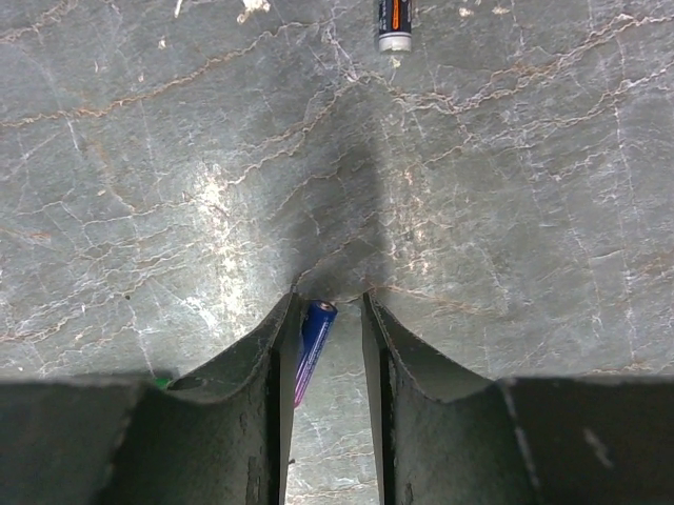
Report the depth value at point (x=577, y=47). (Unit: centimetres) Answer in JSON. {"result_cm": 12.8}
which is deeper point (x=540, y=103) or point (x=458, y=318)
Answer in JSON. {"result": "point (x=458, y=318)"}
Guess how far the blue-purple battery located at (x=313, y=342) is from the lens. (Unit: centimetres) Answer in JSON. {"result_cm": 15.0}
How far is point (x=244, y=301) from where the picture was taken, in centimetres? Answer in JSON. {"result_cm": 15.3}
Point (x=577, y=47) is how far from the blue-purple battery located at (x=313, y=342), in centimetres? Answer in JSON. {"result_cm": 13.0}
